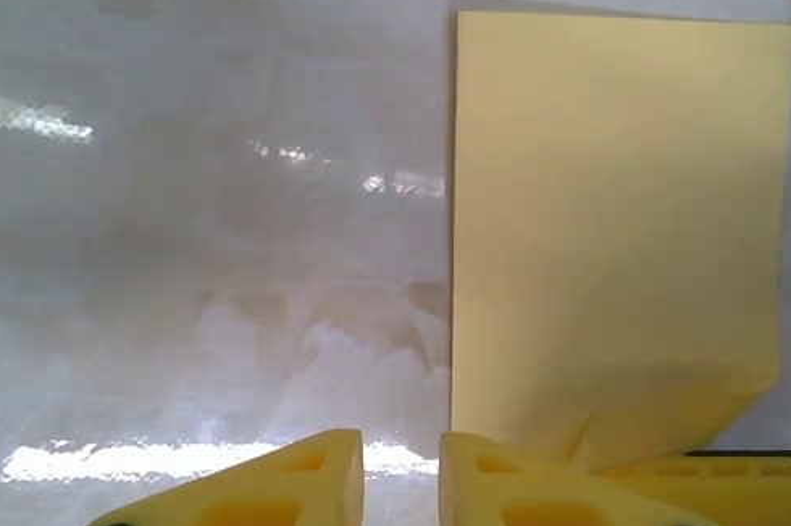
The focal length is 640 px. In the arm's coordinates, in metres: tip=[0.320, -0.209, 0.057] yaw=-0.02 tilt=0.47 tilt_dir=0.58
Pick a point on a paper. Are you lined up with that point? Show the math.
Paper: at (619, 226)
Going straight down, the gripper lands at: (322, 354)
Offset right in the image: about 0.074 m
Offset up in the image: about 0.022 m
Image right, in the arm's axes = (cos(yaw), sin(yaw)) = (cos(-0.02), sin(-0.02)) = (1.000, -0.020)
Image up, in the arm's axes = (-sin(yaw), cos(yaw)) = (0.020, 1.000)
Move = offset right * image right + offset up * image up = 0.074 * (1.000, -0.020) + 0.022 * (0.020, 1.000) = (0.074, 0.021) m
Goal = tip + move = (0.320, -0.209) + (0.074, 0.021) = (0.394, -0.188) m
Distance to move = sqrt(0.074^2 + 0.021^2) = 0.077 m
Lined up (within 0.02 m)? 0.077 >= 0.02, so no
